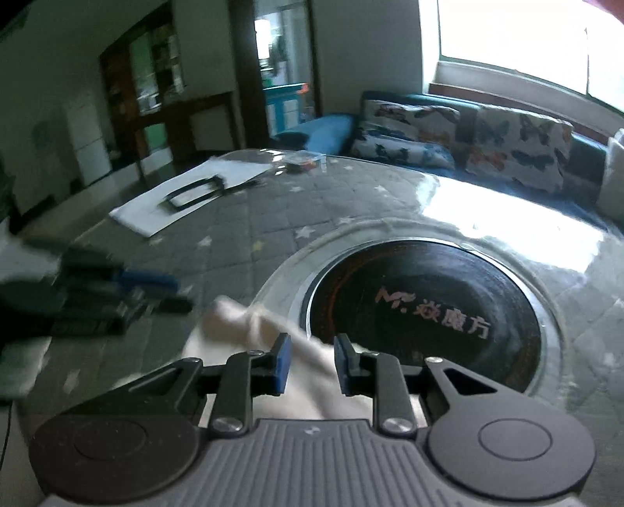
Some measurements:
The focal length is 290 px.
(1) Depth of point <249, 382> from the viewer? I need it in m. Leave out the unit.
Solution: 0.077
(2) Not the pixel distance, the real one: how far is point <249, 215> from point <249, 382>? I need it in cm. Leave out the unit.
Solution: 35.8
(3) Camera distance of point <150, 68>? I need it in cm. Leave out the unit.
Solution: 280.9
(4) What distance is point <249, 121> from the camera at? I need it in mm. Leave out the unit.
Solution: 2411
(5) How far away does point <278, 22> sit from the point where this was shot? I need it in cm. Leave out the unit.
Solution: 284.7
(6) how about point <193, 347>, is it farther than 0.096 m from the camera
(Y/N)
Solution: Y
